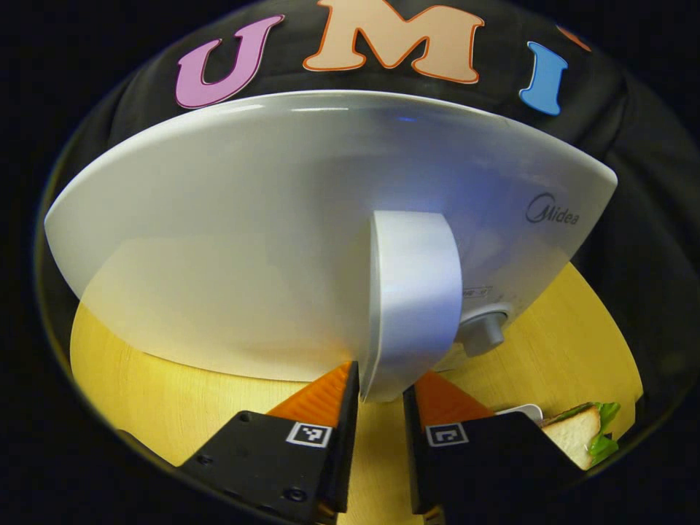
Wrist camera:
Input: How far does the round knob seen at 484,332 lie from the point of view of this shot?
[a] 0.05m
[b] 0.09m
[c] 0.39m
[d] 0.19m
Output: b
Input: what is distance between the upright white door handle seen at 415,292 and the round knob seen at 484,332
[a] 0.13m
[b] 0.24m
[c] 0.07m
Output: c
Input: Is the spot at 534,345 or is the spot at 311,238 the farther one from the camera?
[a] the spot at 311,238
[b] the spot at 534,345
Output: b
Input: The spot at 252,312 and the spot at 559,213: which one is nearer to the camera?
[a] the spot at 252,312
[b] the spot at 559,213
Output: b
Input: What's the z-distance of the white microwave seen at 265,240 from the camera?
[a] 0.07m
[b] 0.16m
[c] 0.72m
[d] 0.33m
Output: a
